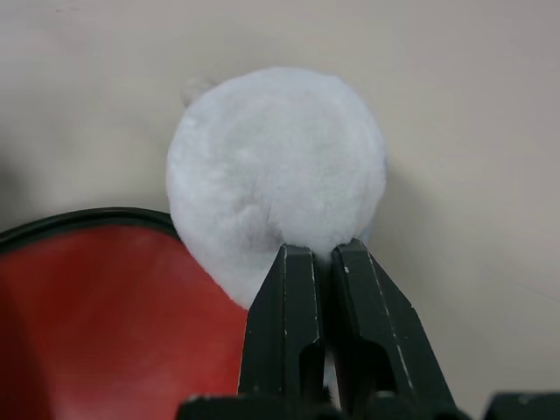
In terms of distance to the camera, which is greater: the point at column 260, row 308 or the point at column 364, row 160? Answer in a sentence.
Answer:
It's the point at column 364, row 160.
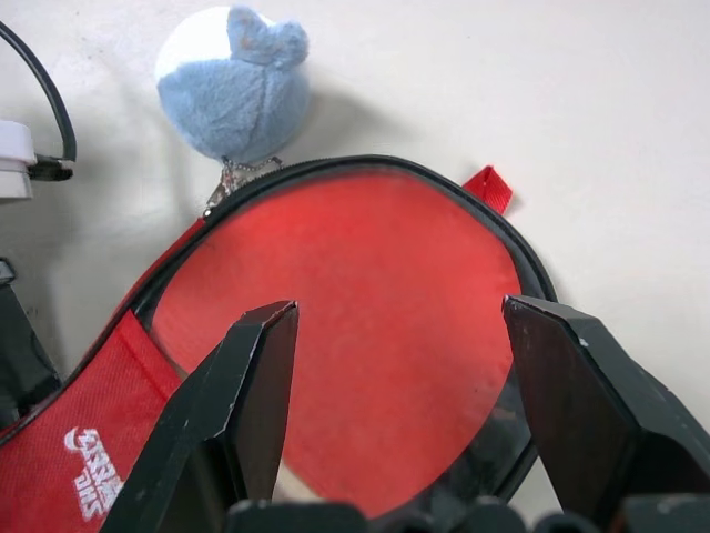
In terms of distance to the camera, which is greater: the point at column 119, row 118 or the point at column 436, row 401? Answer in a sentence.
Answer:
It's the point at column 119, row 118.
